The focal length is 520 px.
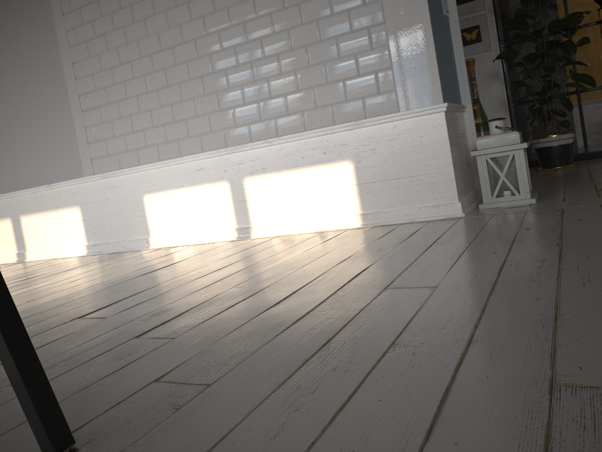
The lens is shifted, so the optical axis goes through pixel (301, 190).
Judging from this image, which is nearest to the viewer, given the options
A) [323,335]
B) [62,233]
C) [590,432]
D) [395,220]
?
[590,432]

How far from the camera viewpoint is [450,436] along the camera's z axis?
74 cm

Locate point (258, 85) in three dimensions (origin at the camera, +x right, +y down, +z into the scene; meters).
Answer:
(-0.26, -0.64, 3.16)

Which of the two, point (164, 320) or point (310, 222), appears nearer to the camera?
point (164, 320)

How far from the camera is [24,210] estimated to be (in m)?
4.36

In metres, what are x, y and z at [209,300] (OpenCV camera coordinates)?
(-0.32, 0.38, 1.81)

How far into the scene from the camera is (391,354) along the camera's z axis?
1.06 m

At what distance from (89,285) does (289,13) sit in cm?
183

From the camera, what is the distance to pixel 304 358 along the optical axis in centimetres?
112

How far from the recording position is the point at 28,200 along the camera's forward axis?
4.32 m

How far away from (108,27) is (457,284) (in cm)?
315

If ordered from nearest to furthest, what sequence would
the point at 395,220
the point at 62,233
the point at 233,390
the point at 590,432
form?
the point at 590,432 → the point at 233,390 → the point at 395,220 → the point at 62,233

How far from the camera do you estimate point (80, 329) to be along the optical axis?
1706 mm

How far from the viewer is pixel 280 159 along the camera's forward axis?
3.18m

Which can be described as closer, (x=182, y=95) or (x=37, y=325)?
(x=37, y=325)

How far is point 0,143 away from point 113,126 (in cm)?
137

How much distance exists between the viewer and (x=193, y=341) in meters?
1.38

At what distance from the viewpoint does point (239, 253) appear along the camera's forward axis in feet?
9.10

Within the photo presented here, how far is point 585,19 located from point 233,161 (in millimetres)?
3613

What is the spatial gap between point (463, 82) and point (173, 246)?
2198 millimetres

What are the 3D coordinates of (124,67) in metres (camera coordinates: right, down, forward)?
(-1.23, -0.86, 3.63)

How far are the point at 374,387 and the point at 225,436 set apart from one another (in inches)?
10.6

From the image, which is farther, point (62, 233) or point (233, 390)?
point (62, 233)
